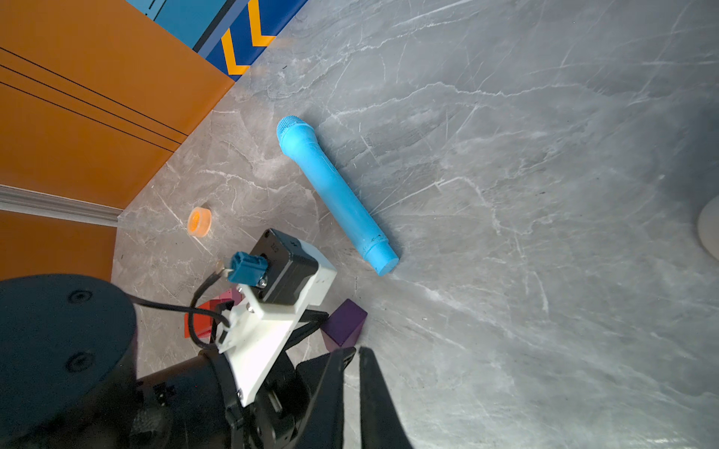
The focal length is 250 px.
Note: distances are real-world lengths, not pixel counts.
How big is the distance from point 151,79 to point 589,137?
27.81 inches

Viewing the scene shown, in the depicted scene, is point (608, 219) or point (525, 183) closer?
point (608, 219)

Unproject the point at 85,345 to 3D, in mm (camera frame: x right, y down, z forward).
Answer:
(-93, 42, 88)

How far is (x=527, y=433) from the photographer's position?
0.575 feet

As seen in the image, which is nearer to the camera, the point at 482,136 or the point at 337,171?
the point at 482,136

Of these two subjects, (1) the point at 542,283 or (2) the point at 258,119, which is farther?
(2) the point at 258,119

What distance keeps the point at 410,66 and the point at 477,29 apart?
7.2cm

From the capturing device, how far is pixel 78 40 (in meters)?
0.435

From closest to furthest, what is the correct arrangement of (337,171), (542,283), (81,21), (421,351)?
(542,283), (421,351), (337,171), (81,21)

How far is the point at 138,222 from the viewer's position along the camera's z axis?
67.1 cm

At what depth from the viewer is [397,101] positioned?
0.959 ft

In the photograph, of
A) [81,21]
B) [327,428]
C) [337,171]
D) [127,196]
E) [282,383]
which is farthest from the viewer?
[127,196]

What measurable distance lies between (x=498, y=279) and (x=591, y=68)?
17.1 cm

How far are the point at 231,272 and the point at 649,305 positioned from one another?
0.249 m

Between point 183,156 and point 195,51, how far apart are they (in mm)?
218

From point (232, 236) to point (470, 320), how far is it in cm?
36.7

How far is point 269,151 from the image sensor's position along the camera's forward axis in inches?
16.19

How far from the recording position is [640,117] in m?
0.176

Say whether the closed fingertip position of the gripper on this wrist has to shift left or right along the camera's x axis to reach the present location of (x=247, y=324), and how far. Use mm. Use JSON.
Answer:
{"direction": "left", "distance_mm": 60}

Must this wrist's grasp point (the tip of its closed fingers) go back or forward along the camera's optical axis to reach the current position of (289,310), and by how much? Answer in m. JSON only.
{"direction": "forward", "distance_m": 0.053}

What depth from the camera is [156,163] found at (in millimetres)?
694

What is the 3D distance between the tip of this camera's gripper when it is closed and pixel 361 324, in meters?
0.168

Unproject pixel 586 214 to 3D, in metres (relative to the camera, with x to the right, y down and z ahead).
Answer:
(0.170, -0.002, 0.182)

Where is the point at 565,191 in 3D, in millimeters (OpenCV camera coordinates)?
(162, -19, 191)

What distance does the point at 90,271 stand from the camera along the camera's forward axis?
27.37 inches

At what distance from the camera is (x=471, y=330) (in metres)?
0.206

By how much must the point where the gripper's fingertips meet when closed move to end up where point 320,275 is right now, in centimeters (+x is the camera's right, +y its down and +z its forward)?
(-1.8, -1.8, 5.9)
